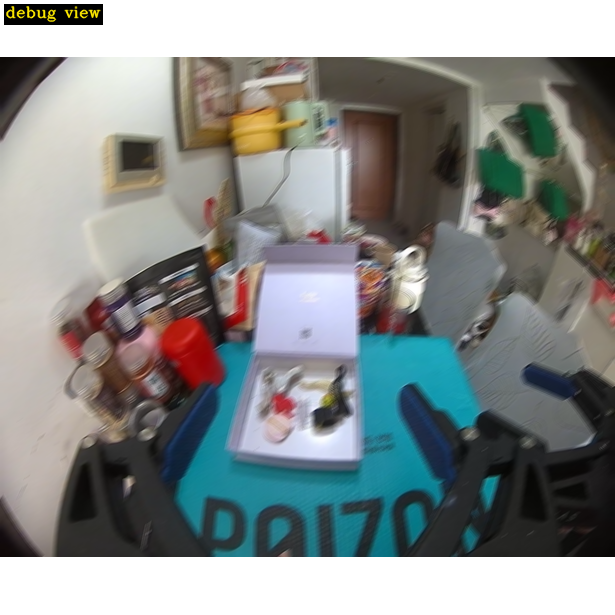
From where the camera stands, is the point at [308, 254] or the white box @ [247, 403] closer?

the white box @ [247, 403]

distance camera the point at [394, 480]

roughly 32.1 cm

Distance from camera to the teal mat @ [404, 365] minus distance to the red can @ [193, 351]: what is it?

roughly 9.7 cm

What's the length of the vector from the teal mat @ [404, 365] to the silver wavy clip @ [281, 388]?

roughly 28.6 cm

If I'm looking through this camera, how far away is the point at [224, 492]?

roughly 31.4 cm

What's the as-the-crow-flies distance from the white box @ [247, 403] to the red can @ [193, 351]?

roughly 14.7 cm

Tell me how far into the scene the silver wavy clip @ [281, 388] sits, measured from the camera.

roughly 45.4 cm

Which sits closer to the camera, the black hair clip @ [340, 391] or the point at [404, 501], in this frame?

the point at [404, 501]

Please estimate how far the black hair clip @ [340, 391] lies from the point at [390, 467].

roughly 17.8 cm

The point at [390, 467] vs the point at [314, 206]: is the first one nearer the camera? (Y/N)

Y

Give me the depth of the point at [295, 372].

roughly 48.3 cm

